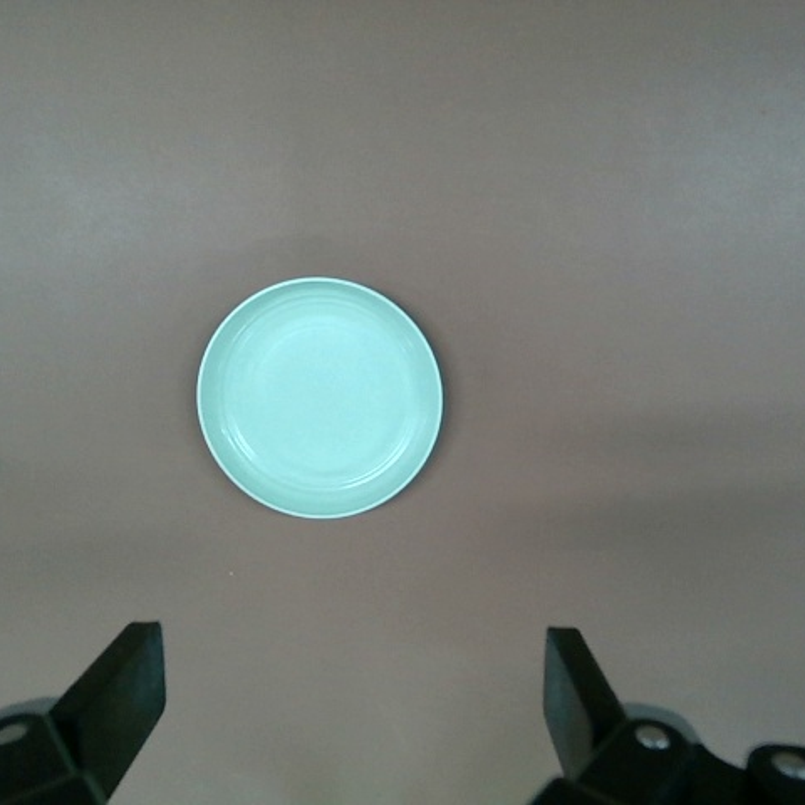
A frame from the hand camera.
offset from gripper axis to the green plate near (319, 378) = 5.6 centimetres to the left, then 3.8 centimetres up
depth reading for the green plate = 54.3 centimetres
